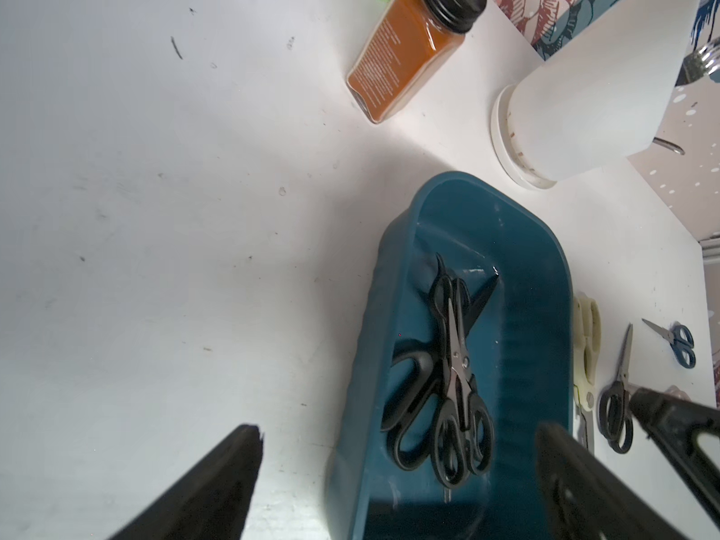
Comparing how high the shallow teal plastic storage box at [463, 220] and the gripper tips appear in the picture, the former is higher.
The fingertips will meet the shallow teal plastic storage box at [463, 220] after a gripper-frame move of 0.05 metres right, 0.01 metres up and 0.17 metres forward.
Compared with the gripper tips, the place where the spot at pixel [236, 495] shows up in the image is lower.
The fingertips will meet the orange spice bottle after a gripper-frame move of 0.01 metres right, 0.12 metres up and 0.16 metres forward.
